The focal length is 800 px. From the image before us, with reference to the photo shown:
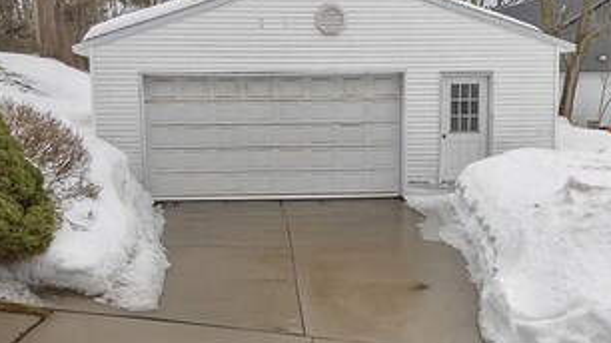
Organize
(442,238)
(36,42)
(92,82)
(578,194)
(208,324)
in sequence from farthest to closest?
(36,42), (92,82), (442,238), (578,194), (208,324)

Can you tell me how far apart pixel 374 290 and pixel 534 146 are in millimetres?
6400

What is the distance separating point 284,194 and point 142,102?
2.71 metres

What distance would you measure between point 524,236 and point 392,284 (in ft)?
4.78

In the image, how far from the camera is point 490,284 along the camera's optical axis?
7852mm

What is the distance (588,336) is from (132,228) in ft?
16.9

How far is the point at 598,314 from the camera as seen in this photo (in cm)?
619

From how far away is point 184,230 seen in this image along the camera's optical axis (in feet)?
35.7

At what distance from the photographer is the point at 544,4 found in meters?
21.6

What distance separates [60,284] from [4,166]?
116cm

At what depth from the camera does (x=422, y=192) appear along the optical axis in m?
13.2

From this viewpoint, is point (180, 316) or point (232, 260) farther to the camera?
point (232, 260)

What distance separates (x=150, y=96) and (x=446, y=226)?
16.6ft

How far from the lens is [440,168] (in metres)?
13.3

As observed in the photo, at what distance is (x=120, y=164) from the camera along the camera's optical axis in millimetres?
11122

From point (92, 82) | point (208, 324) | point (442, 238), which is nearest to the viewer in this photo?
point (208, 324)

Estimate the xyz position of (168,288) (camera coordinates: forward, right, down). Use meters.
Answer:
(8.04, -1.37, 1.18)

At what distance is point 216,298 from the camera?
780 cm

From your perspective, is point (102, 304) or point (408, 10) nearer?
point (102, 304)

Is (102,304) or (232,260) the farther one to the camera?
(232,260)

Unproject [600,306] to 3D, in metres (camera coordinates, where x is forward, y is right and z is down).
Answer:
(6.26, 2.32, 1.06)

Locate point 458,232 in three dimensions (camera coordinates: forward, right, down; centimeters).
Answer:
(1076, 206, 82)

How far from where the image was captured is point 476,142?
13434 millimetres
